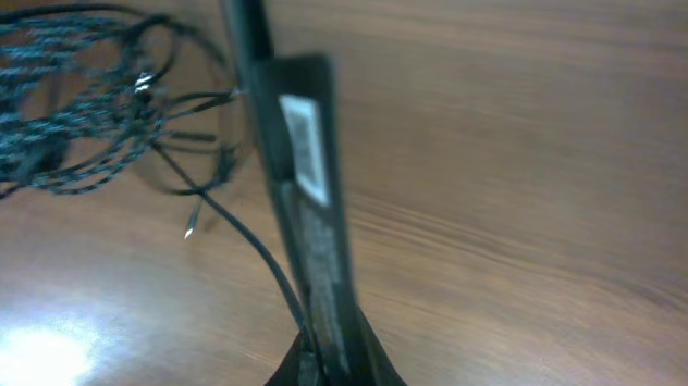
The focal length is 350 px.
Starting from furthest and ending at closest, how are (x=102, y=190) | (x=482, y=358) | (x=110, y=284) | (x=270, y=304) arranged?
(x=102, y=190), (x=110, y=284), (x=270, y=304), (x=482, y=358)

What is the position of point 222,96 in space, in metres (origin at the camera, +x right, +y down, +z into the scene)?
(-0.171, -0.136, 0.493)

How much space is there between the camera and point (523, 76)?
450 millimetres

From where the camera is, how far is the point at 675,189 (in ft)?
1.270

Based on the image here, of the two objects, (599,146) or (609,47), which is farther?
(609,47)

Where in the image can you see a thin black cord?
(256,243)

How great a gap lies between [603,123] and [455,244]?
0.233 m

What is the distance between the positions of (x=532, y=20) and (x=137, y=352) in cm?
64.8

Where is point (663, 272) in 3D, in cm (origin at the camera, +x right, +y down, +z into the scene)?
(32.9, 8.2, 36.3)

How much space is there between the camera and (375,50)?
488mm

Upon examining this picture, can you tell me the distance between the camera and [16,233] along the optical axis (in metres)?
0.463

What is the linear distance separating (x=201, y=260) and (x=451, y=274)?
11.44 inches

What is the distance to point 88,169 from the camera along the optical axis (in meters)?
0.482

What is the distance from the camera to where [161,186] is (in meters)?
0.460

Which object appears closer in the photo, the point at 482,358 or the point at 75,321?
the point at 482,358

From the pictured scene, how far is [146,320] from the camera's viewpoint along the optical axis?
409 millimetres

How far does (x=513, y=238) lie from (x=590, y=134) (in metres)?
0.162

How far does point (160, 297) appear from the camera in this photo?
415mm
